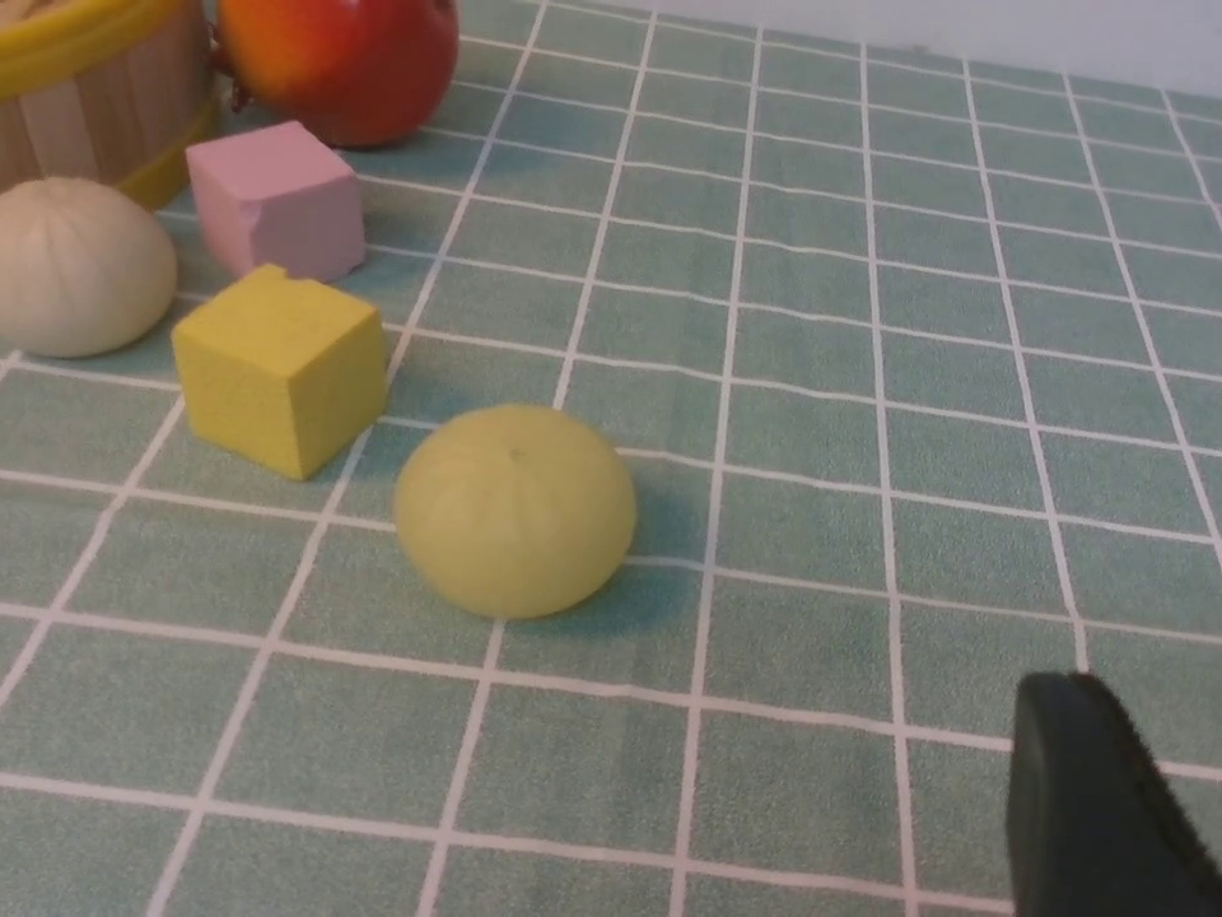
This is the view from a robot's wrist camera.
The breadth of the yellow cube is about 54 mm.
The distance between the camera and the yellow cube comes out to 280 mm.
